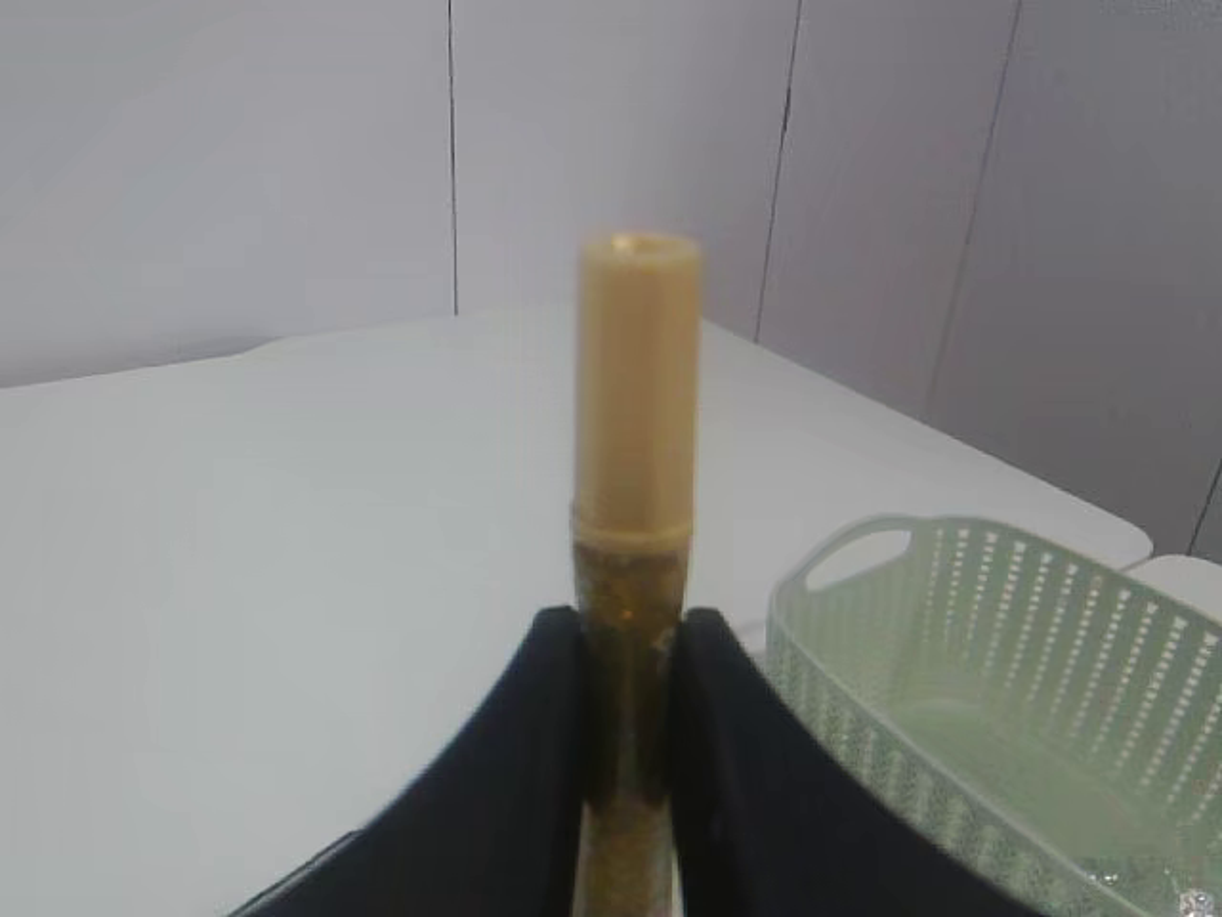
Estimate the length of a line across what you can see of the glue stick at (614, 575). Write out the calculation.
Real span: about 1.3 cm
Opposite edges: (575, 574), (686, 577)
Apparent span = sqrt((686 - 575)^2 + (577 - 574)^2) = 111 px
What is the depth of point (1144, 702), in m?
0.397
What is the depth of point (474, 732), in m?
0.088
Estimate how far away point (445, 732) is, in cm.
41.6
